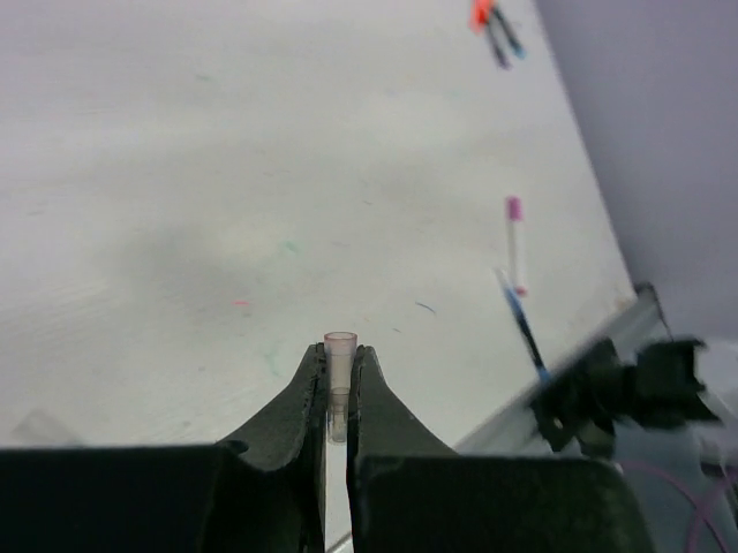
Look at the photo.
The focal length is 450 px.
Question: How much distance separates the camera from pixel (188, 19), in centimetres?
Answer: Roughly 35.4 cm

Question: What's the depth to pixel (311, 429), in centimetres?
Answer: Roughly 8.2 cm

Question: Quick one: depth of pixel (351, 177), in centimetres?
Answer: Roughly 42.0 cm

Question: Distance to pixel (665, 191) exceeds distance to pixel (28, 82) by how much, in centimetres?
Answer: Roughly 40.5 cm

